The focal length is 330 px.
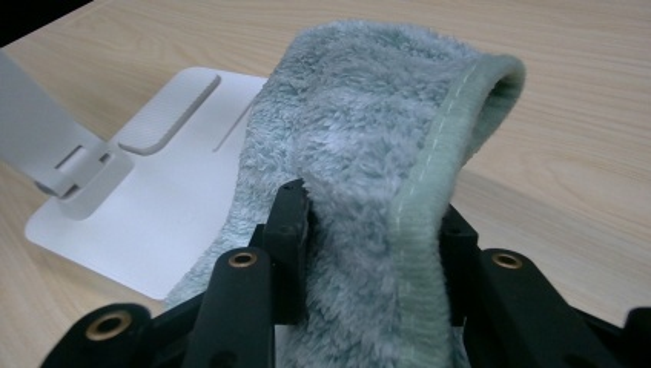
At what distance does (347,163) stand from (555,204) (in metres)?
0.15

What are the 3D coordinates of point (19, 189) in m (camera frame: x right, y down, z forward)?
(-0.224, 0.004, 0.243)

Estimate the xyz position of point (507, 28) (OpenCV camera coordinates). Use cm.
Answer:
(15.3, -13.0, 27.7)

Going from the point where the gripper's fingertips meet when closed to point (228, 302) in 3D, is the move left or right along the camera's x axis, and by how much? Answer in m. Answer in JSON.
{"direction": "left", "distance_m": 0.026}

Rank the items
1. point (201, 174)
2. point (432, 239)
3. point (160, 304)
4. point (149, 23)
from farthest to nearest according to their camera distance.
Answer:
1. point (149, 23)
2. point (201, 174)
3. point (160, 304)
4. point (432, 239)

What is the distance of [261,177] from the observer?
0.12 m

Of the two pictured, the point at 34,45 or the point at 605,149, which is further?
the point at 34,45

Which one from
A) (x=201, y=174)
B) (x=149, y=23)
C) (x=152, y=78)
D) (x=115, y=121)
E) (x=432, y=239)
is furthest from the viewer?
(x=149, y=23)

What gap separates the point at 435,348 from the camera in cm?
6.8

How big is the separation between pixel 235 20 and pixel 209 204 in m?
0.25

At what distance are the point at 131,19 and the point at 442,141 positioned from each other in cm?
46.5

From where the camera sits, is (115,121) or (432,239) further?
(115,121)

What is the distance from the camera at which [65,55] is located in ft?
1.22

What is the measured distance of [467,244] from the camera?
74mm

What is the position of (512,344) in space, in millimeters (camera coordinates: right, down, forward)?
(29, 25, 52)

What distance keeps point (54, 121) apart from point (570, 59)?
330 mm

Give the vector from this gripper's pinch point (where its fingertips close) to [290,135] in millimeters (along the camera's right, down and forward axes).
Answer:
(-20, -23, 2)

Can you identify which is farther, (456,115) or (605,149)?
(605,149)

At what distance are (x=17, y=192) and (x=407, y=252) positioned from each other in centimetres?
29.6

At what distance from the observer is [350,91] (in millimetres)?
94

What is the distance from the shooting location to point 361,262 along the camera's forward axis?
77 millimetres

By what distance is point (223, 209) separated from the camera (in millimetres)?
198

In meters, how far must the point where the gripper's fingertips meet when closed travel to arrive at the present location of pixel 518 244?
0.10

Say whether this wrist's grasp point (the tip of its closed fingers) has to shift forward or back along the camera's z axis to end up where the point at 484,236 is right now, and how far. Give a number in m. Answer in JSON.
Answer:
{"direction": "forward", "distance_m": 0.057}

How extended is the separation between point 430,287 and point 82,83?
385 mm

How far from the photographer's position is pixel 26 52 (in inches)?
15.32

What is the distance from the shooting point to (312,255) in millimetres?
87
